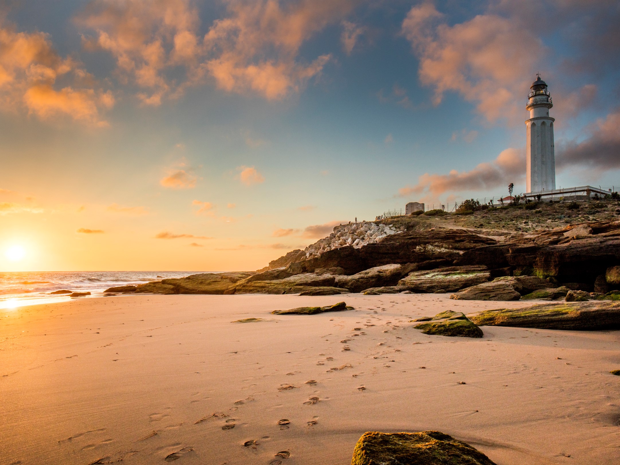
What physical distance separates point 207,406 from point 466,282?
14.1 meters

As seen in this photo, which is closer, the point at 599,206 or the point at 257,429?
the point at 257,429

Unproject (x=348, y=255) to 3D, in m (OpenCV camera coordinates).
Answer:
(2.53, 1.53, 21.29)

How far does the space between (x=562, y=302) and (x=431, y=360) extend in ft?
18.3

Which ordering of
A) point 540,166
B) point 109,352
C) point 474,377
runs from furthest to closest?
point 540,166, point 109,352, point 474,377

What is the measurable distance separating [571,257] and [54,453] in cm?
1691

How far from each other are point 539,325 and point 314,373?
5615 mm

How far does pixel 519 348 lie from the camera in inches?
213

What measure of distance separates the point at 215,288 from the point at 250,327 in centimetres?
1468

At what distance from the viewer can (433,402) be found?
10.9 feet

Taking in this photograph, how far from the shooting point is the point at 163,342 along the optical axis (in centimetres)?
627

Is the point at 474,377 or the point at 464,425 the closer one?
the point at 464,425

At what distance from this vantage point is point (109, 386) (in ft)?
12.7

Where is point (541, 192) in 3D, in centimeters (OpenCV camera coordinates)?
(3566, -615, 5045)

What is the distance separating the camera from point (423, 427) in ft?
9.32

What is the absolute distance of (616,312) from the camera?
6.85m

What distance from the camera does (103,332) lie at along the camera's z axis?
758 centimetres

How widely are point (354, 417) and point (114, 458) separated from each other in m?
1.97

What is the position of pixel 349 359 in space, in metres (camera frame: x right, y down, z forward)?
(0.59, 1.93, 4.87)

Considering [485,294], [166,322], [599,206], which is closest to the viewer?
[166,322]

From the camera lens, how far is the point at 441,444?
2097 mm

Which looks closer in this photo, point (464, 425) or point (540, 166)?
point (464, 425)

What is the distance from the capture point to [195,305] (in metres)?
13.5
